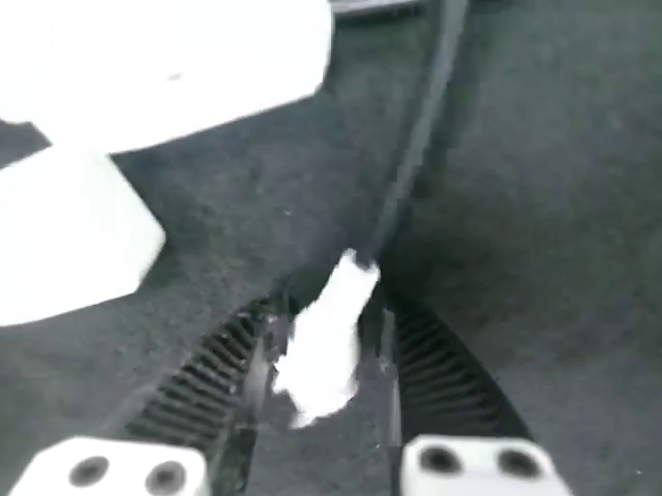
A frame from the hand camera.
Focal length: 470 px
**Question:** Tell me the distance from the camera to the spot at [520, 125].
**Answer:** 8.9 centimetres.

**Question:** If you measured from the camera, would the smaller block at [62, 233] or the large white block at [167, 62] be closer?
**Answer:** The large white block.

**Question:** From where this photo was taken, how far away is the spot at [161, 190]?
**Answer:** 10.4 centimetres.

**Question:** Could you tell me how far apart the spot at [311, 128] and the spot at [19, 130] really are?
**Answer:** 6.1 centimetres.

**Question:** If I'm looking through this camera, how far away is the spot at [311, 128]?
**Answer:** 9.3 centimetres.

